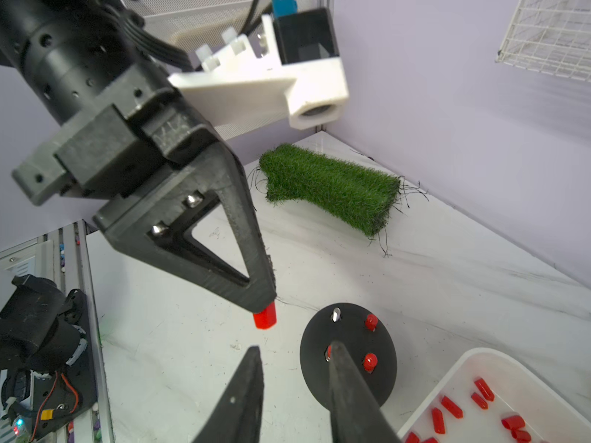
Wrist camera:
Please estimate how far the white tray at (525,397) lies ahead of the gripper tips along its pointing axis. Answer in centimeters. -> 12.1 cm forward.
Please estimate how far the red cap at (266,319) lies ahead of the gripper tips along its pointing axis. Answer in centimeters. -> 3.5 cm forward.
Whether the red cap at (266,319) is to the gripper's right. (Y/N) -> N
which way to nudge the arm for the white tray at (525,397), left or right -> Easy: right.
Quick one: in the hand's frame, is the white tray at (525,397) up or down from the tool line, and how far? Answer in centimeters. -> Move 23.6 cm down.
